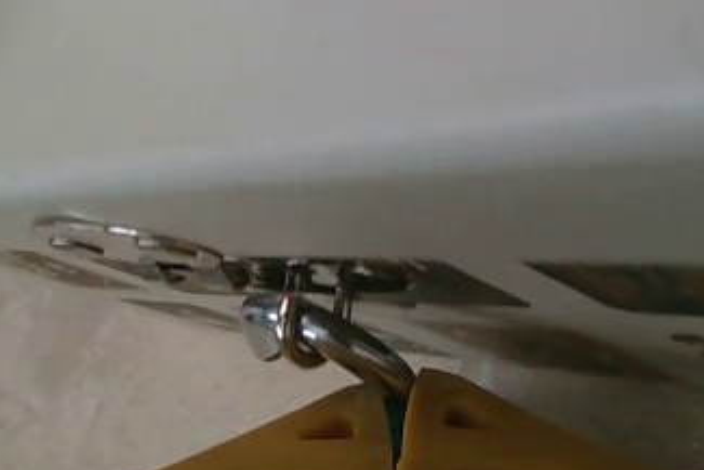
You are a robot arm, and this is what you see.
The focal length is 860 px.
Prompt: Operator question: how far should I jog the arm left/right and up/down to center on the shiny curved bar at pixel (345, 345) (mm)?
Response: 6 left and 12 up

Prompt: Does reaching the metal hasp at pixel (141, 243) mean moving the hand left or right?
Response: left

Prompt: Vertically, in the gripper's view, how far is the metal hasp at pixel (141, 243) from the jaws' center line (mm)?
Response: 24 up

